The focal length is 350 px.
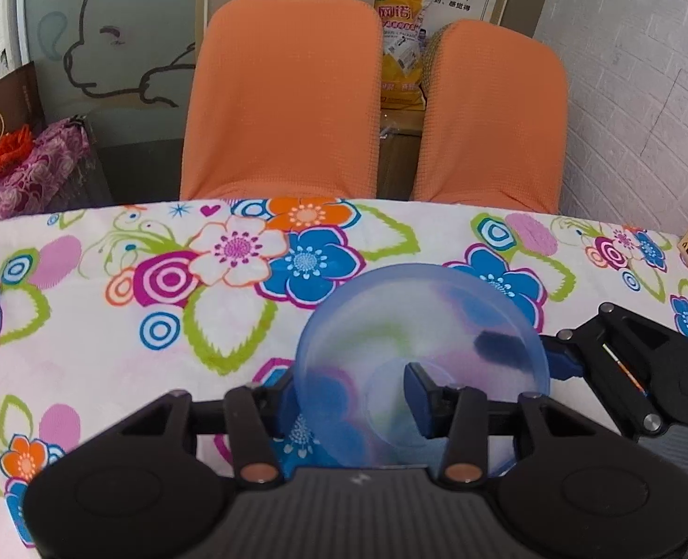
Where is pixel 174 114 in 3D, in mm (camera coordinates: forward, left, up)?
(1059, 627, 602)

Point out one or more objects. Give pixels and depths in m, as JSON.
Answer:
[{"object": "flowered tablecloth", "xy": [119, 350], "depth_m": 0.175}, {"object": "translucent blue bowl", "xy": [423, 313], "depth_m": 0.148}]

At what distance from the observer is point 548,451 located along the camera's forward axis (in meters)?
0.058

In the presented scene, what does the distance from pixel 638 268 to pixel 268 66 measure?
0.651 meters

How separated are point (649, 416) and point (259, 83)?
680 millimetres

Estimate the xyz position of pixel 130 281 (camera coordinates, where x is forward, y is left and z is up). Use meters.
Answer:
(0.208, 0.148, 0.000)

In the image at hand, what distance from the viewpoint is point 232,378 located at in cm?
17.7

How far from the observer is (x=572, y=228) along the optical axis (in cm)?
31.0

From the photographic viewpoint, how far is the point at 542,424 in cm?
7.2

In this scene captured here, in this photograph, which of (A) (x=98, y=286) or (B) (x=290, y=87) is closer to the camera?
(A) (x=98, y=286)

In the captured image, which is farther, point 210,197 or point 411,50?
point 411,50

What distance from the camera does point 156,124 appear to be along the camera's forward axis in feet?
3.518

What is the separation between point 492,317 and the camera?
137 millimetres

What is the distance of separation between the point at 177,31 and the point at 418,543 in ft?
4.254

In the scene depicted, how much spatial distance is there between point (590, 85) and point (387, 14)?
604mm

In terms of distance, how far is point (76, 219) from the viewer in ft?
0.793

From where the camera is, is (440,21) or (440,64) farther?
(440,21)

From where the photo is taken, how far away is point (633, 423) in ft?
0.273
